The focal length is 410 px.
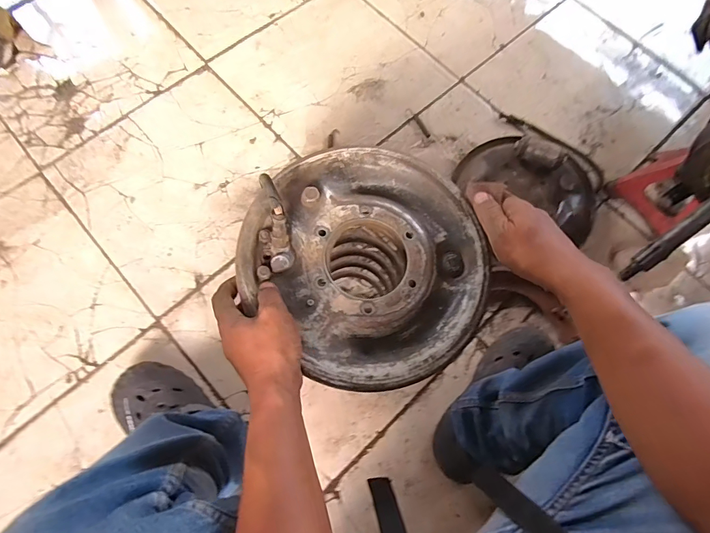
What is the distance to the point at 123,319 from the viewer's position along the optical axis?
72.8 centimetres

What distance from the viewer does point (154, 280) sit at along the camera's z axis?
0.747 m

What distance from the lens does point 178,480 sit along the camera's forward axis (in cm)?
35.9

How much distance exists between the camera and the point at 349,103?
885 mm

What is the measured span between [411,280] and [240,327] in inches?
7.40

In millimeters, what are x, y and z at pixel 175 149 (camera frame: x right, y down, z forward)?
(-366, -238, 829)

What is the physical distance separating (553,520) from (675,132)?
94.2cm

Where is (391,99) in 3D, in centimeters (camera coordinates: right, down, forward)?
(8.0, -36.6, 89.2)

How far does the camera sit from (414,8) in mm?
974

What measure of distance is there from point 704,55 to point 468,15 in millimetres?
555

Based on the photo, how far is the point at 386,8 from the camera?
3.176ft

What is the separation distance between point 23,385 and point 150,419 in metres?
0.352

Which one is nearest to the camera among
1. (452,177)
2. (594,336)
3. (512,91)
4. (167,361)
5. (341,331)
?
(594,336)

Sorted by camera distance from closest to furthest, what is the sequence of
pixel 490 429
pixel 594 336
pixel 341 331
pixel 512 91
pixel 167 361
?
pixel 594 336, pixel 341 331, pixel 490 429, pixel 167 361, pixel 512 91

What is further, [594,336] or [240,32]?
[240,32]

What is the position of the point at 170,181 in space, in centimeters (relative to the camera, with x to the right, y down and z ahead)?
(-36.8, -17.0, 81.2)

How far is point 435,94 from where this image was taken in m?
0.906

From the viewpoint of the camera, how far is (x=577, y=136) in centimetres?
88.6

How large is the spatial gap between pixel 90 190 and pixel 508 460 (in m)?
0.875

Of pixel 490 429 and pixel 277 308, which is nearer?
pixel 277 308

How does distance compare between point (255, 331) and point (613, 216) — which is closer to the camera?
point (255, 331)

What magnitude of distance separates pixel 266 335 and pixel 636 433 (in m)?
0.313

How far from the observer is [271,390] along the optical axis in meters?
0.337
